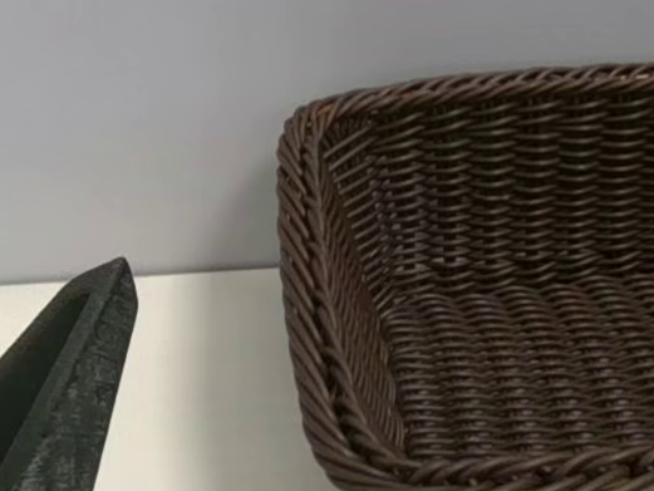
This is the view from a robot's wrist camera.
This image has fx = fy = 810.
What's the distance between the surface at <608, 140> and the surface at <15, 270>?
Answer: Roughly 303 millimeters in a straight line.
Distance of the surface at <608, 140> from the lens?
Answer: It's 353 millimeters away.
Compare the surface at <283, 235> with the surface at <586, 363>: which one is closer to the camera?
Answer: Should be the surface at <283, 235>.
Is it the surface at <39, 38> or the surface at <15, 270> that's farther from the camera?
Answer: The surface at <15, 270> sits farther back.
Does the surface at <370, 175> appear deeper in the image than the surface at <566, 490>? Answer yes or no.
Answer: yes
Calculate the distance from the surface at <586, 363> to the surface at <566, 490>.
Answer: My estimate is 149 millimeters.
